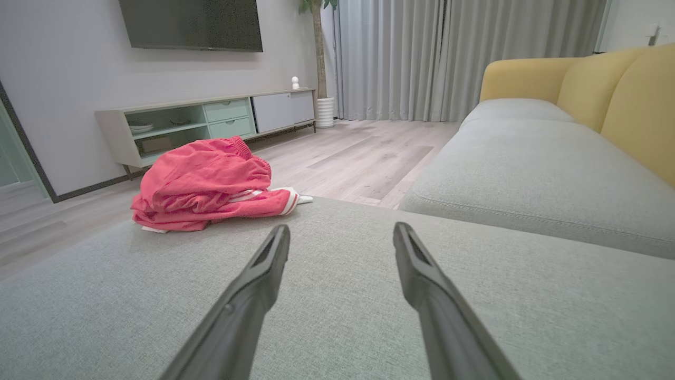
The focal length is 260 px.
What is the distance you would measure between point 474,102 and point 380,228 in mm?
3393

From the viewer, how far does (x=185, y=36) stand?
1.932m

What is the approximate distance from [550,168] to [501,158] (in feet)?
0.360

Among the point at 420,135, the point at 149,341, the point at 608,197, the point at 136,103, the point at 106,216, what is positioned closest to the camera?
the point at 149,341

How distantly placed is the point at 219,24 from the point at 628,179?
272.8 centimetres

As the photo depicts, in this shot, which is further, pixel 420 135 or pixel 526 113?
pixel 420 135

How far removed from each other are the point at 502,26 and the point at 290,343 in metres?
3.672

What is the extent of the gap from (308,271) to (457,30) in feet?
11.880

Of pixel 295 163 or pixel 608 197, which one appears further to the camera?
pixel 295 163

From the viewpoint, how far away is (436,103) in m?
3.281

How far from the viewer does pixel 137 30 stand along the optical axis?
1667 millimetres

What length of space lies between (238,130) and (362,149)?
107.1cm

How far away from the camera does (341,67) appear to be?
3.696m

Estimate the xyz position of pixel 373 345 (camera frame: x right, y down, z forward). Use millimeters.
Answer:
(28, 107, 206)

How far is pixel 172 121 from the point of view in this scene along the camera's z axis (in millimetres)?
1978

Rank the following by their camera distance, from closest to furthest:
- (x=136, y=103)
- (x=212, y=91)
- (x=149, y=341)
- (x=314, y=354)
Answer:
(x=314, y=354), (x=149, y=341), (x=136, y=103), (x=212, y=91)

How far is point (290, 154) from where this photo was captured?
88.83 inches

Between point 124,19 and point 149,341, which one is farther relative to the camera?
point 124,19

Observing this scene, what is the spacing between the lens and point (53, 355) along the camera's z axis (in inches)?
8.94

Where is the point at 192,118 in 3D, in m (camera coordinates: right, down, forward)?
(-1.136, -0.725, 2.013)

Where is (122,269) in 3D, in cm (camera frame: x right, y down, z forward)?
(-27.9, 7.5, 32.9)

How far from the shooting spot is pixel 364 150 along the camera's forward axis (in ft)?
7.471

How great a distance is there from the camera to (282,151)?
94.86 inches
